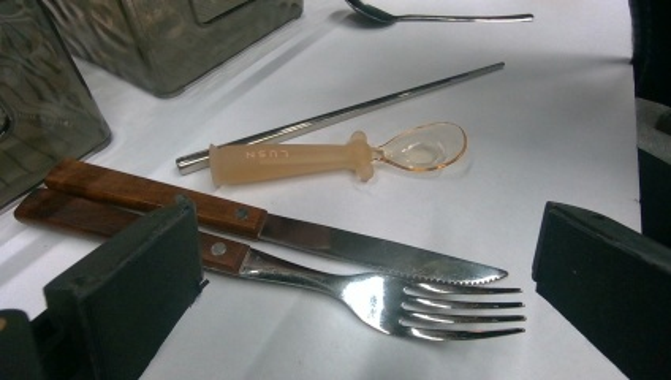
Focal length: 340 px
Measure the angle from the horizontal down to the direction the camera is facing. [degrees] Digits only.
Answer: 51
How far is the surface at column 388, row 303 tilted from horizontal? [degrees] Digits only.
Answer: 3
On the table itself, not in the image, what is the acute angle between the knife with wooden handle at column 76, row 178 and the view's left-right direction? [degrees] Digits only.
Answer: 12
